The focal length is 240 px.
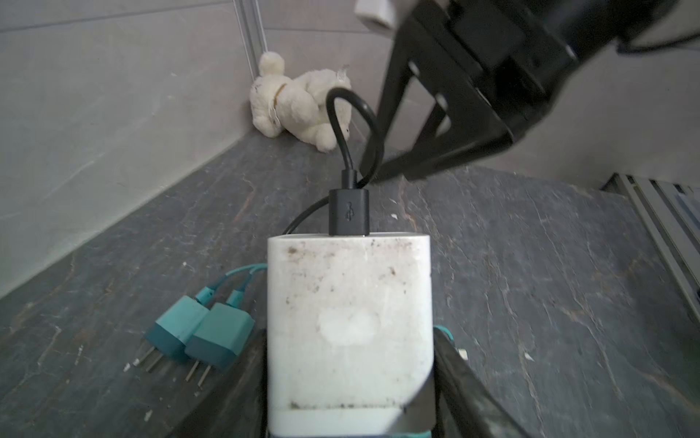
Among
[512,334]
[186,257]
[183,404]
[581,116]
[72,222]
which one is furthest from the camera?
[581,116]

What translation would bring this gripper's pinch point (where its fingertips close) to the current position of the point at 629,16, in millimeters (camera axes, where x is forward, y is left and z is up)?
(10, -120, 127)

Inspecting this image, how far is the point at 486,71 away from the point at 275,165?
42.5 cm

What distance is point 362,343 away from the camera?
0.242 feet

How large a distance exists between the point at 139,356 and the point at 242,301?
0.327ft

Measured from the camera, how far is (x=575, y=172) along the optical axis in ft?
1.474

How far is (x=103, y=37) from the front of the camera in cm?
33.7

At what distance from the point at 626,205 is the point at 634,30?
1.302 ft

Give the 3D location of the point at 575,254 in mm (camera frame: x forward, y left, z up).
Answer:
(307, -284, -56)

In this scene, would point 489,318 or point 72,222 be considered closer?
point 489,318

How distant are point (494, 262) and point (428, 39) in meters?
0.277

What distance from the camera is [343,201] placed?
3.34 inches

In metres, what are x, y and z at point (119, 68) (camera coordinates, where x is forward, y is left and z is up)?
(0.361, 0.343, 0.192)

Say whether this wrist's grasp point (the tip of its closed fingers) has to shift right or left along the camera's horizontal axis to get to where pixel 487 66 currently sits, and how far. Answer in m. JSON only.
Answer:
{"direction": "right", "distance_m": 0.058}

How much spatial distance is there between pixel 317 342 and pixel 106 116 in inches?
18.95

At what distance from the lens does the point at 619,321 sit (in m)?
0.249

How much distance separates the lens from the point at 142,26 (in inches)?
14.70

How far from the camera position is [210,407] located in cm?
6.3

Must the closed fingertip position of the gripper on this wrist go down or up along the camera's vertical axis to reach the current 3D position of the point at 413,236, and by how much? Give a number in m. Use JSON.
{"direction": "up", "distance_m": 0.042}

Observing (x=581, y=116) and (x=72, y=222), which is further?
(x=581, y=116)

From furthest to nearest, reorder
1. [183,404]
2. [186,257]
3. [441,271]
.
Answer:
1. [186,257]
2. [441,271]
3. [183,404]

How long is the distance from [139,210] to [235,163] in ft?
0.557

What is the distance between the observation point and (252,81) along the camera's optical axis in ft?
1.912

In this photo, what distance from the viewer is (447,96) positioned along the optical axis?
0.112 metres

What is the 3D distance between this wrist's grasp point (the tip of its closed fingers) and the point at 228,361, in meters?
0.185

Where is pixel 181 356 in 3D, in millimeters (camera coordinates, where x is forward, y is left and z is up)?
(228, 157, -130)

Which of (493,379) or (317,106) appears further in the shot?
(317,106)
